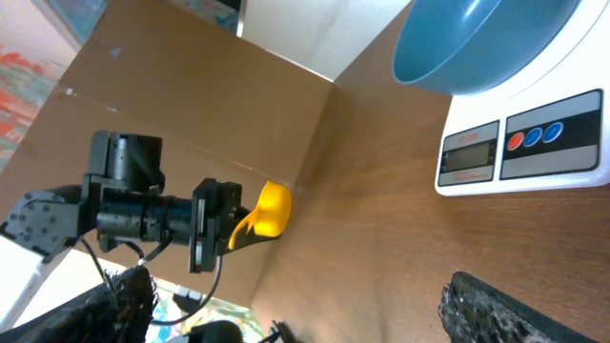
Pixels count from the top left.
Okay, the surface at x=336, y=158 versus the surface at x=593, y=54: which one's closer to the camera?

surface at x=593, y=54

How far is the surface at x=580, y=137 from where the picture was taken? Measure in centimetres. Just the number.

20.0

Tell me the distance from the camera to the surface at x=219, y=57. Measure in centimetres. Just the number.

102.7

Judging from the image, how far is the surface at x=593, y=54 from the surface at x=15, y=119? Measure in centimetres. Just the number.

284.3

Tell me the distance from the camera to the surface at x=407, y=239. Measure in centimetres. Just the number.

35.5

